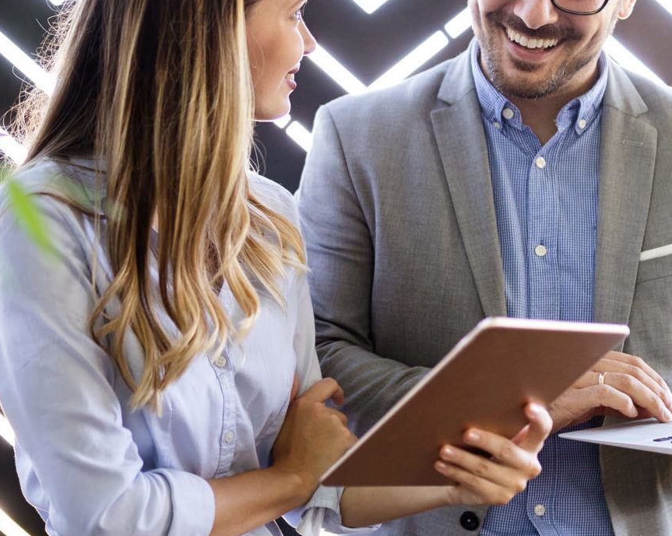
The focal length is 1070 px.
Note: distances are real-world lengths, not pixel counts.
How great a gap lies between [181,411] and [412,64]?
4.04 ft

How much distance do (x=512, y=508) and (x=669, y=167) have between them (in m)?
0.60

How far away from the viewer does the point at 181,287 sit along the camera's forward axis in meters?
1.24

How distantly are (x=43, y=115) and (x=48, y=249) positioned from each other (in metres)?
0.87

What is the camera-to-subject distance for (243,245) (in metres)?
1.36

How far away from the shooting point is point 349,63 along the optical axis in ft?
7.43

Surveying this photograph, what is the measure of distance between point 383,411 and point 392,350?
0.64 feet

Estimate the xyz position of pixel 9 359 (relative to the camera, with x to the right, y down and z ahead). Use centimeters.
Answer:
(-35, 10, 116)

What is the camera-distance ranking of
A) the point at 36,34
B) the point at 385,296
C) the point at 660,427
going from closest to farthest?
the point at 660,427, the point at 385,296, the point at 36,34

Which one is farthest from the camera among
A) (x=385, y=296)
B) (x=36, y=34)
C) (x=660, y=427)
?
(x=36, y=34)

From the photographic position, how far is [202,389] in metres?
1.27

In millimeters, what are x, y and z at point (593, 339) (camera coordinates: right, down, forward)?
(271, 75, 1121)

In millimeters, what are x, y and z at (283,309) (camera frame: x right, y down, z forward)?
(-67, 53, 1391)

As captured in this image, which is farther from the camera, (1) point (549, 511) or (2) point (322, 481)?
(1) point (549, 511)

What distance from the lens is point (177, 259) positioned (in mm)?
1246

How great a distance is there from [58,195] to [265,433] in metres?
0.41

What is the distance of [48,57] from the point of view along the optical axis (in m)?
2.15

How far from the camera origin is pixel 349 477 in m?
1.19

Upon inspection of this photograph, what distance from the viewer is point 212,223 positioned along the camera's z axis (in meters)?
1.30

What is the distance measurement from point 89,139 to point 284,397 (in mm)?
403

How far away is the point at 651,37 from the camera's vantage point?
2310mm

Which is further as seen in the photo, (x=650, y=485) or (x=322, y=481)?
(x=650, y=485)

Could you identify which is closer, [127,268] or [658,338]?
[127,268]
